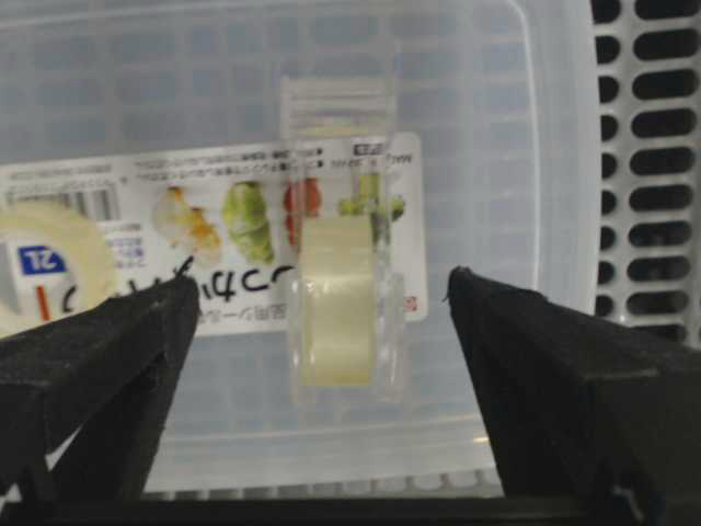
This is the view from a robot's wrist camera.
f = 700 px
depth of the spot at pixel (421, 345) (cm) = 20.4
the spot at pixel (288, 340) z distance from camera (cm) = 20.3
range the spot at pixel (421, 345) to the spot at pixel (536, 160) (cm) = 6.2
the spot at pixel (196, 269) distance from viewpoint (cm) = 19.5
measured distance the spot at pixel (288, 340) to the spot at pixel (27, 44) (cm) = 10.6
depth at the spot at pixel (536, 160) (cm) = 18.9
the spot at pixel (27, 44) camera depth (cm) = 18.1
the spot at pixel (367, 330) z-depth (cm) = 16.1
